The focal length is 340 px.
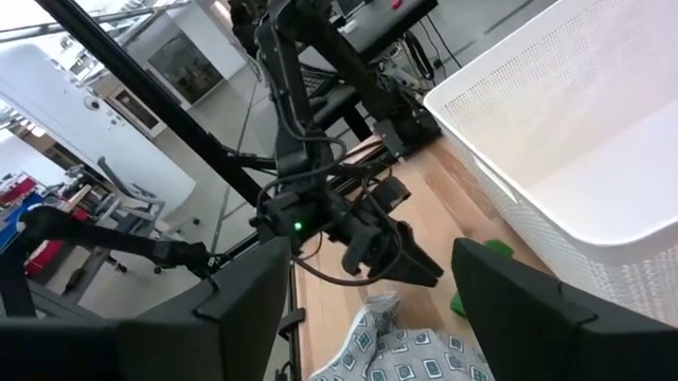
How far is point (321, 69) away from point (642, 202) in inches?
40.77

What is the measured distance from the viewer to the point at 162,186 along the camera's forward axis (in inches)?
172.82

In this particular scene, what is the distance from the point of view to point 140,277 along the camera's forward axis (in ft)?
12.10

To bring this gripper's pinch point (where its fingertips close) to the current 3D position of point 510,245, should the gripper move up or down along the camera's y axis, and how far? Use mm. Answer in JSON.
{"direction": "down", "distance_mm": 54}

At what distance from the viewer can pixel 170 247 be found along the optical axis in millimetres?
798

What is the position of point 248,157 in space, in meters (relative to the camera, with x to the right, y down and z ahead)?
(-0.194, -0.076, 0.734)

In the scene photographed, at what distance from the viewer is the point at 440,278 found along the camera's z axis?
500 millimetres

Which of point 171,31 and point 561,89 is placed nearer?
point 561,89

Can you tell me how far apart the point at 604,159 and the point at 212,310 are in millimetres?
561

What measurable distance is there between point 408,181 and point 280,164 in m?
0.33

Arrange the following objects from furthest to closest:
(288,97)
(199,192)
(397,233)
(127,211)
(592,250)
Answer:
(199,192), (127,211), (288,97), (397,233), (592,250)

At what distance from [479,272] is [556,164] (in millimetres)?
490

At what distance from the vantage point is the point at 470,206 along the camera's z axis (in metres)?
0.56

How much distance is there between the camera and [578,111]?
0.46m

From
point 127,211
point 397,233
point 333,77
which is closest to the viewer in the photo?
point 397,233

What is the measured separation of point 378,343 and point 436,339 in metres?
0.09

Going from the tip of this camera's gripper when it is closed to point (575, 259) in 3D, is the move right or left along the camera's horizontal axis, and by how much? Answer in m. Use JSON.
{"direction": "right", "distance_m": 0.158}

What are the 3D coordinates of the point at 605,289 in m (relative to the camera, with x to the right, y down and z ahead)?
(0.181, 0.066, 0.232)

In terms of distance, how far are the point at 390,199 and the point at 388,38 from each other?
82.1 centimetres

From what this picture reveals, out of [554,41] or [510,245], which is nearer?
[554,41]

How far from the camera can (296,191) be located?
1.459 ft

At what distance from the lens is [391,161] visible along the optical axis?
2.553 ft

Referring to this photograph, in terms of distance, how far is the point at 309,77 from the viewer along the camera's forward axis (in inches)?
51.85

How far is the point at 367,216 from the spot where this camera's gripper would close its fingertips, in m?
0.33

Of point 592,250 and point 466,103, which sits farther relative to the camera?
point 466,103

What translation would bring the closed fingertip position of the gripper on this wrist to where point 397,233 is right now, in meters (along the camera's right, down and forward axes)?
(0.059, 0.030, 0.303)

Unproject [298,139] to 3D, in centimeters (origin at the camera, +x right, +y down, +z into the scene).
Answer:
(-5.4, -7.0, 45.1)
